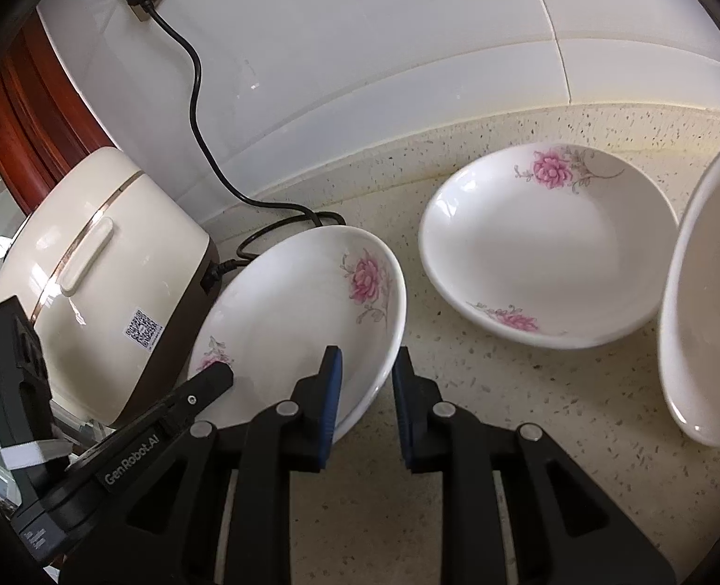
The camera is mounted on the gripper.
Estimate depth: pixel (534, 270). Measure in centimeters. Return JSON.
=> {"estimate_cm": 13.6}
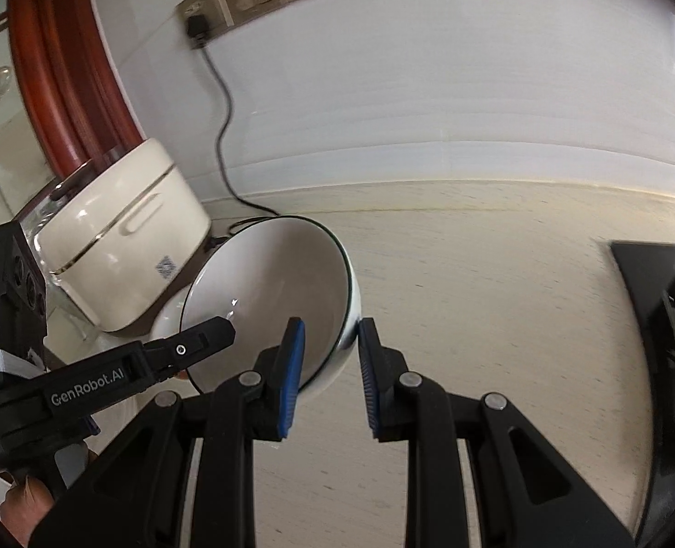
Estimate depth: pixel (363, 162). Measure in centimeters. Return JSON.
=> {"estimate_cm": 36.9}
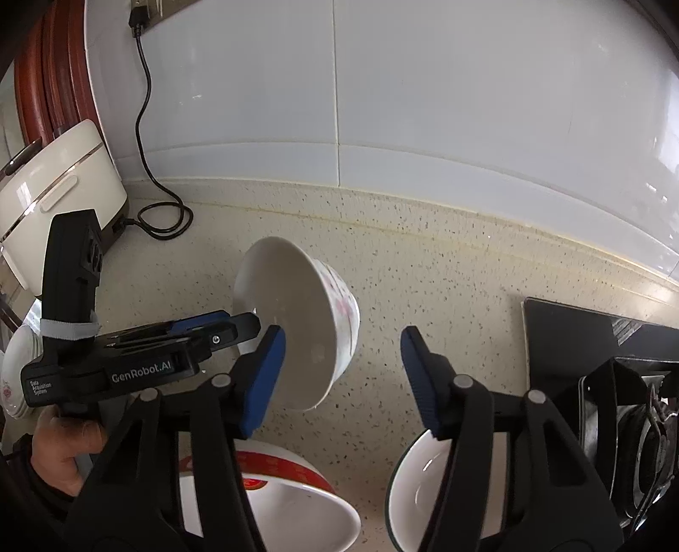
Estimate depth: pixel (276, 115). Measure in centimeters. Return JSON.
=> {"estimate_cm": 24.8}
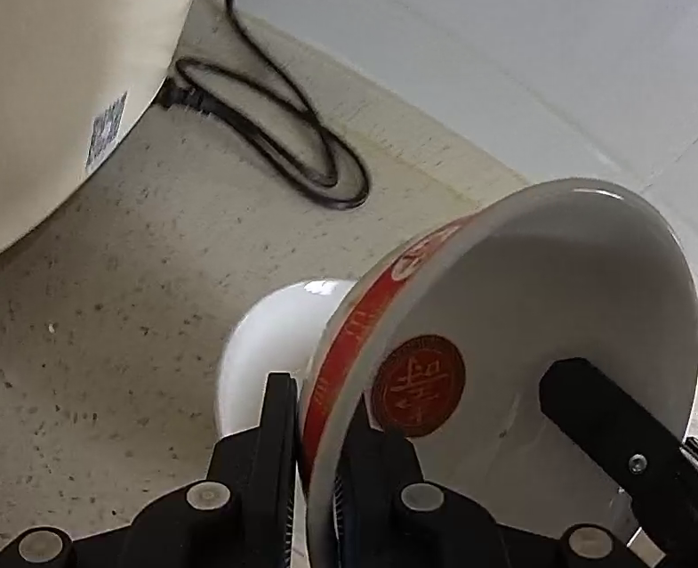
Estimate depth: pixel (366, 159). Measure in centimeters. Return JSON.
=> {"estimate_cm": 37.4}
